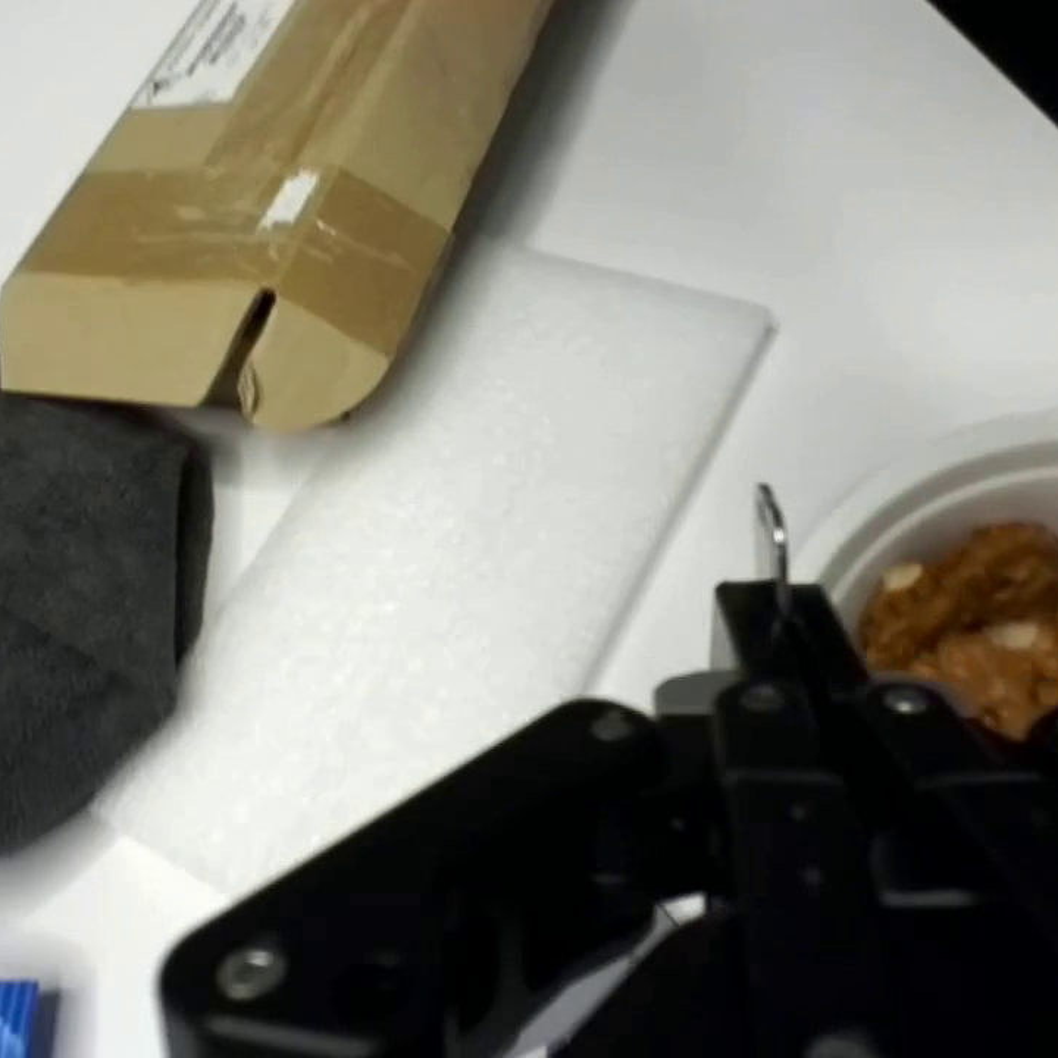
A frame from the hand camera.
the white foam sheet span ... 23 centimetres.
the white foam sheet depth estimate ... 32 centimetres.
